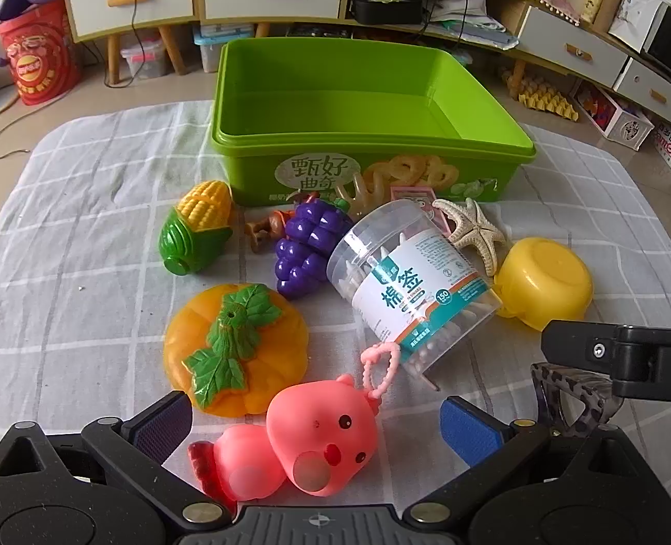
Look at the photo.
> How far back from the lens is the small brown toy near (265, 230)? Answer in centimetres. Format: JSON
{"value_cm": 25}
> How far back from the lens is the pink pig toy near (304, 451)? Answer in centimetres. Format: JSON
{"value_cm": 14}
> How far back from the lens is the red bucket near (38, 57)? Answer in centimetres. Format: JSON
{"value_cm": 79}
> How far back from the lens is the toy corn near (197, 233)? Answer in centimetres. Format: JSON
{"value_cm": 22}
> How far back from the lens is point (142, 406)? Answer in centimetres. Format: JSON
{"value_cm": 19}
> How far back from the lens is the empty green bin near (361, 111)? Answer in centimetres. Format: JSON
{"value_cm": 38}
